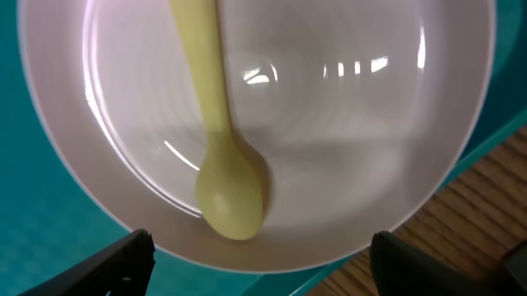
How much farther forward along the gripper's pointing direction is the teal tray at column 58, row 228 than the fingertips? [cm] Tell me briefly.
Approx. 6.3cm.

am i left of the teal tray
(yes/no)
no

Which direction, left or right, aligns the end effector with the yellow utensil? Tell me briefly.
Hmm, left.

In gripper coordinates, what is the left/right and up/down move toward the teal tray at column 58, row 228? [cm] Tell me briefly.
The gripper should go 13.4cm to the left and 5.1cm down.

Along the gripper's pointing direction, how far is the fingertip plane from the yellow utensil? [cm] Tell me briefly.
Something like 4.3cm.

